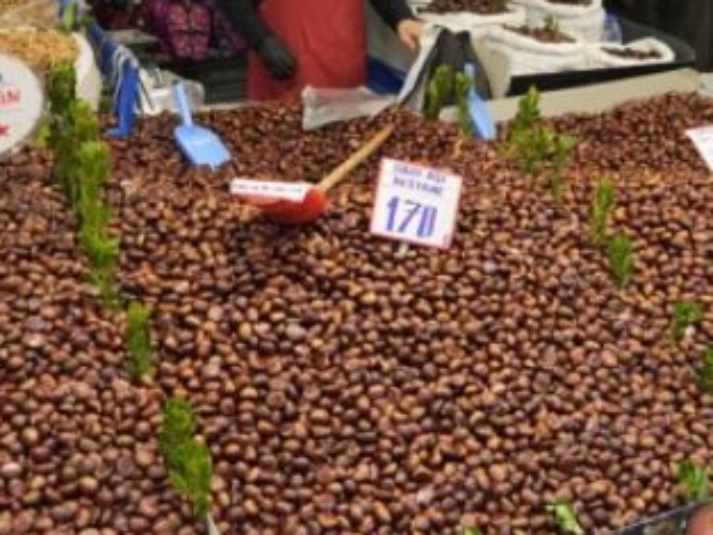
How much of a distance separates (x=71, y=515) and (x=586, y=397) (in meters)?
1.00

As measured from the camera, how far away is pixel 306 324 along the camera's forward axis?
2012 millimetres

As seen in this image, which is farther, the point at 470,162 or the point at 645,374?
the point at 470,162

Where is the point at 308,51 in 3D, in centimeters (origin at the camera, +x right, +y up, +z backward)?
(-19, 89, -415)

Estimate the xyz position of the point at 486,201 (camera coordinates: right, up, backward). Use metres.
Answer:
(0.31, 0.16, -2.38)

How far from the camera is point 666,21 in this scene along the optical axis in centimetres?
466

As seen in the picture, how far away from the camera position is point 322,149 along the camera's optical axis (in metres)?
2.69

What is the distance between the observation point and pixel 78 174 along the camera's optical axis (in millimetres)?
2104

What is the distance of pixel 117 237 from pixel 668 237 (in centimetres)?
131

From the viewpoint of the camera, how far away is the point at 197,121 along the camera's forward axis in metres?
3.10

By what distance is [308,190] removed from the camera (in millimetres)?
2096

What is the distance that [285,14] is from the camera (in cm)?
405

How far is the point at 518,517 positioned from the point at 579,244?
807mm

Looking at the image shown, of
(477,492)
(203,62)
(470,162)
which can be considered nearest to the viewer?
(477,492)

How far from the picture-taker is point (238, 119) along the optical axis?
3072mm

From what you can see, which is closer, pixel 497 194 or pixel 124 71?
pixel 497 194

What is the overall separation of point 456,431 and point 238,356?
441 mm

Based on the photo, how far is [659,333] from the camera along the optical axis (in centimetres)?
220

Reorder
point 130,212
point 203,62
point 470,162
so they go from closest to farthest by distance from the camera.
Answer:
point 130,212
point 470,162
point 203,62

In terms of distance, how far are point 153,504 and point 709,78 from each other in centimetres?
285

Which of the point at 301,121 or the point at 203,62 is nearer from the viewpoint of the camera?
the point at 301,121

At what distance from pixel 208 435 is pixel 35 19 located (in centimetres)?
220

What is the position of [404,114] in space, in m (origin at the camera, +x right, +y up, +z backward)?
(0.14, 0.44, -2.85)
